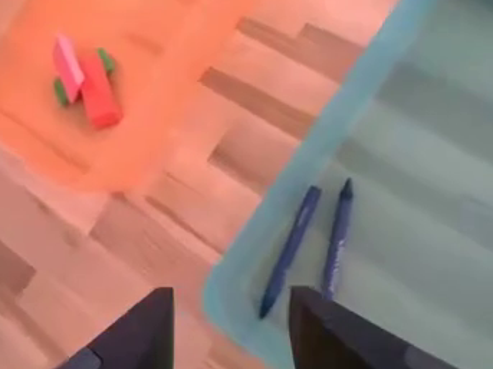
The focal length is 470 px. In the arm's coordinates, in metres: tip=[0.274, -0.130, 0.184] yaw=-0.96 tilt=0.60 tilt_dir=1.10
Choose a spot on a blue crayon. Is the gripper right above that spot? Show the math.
Blue crayon: at (309, 203)
Going straight down, the gripper lands at: (303, 302)
Gap right in the picture ≈ 0.006 m
Gap up in the picture ≈ 0.061 m
Picture right, in the arm's axes = (cos(yaw), sin(yaw)) = (cos(-0.96), sin(-0.96)) = (0.574, -0.819)
Picture up, in the arm's axes = (-sin(yaw), cos(yaw)) = (0.819, 0.574)
Move = gap right × picture right + gap up × picture up = 0.006 × (0.574, -0.819) + 0.061 × (0.819, 0.574) = (0.053, 0.030) m
New position = tip + move = (0.274, -0.130) + (0.053, 0.030) = (0.327, -0.100) m
Length of the move = √(0.053² + 0.030²) = 0.061 m
Lined up (within 0.02 m)? 0.061 ≥ 0.02, so no
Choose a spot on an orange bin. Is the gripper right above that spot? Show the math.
Orange bin: at (157, 15)
Going straight down, the gripper lands at: (303, 302)
Gap right in the picture ≈ -0.097 m
Gap up in the picture ≈ 0.208 m
Picture right, in the arm's axes = (cos(yaw), sin(yaw)) = (cos(-0.96), sin(-0.96)) = (0.574, -0.819)
Picture up, in the arm's axes = (-sin(yaw), cos(yaw)) = (0.819, 0.574)
Move = gap right × picture right + gap up × picture up = -0.097 × (0.574, -0.819) + 0.208 × (0.819, 0.574) = (0.115, 0.199) m
New position = tip + move = (0.274, -0.130) + (0.115, 0.199) = (0.389, 0.069) m
Length of the move = √(0.115² + 0.199²) = 0.230 m
Lined up (within 0.02 m)? 0.230 ≥ 0.02, so no
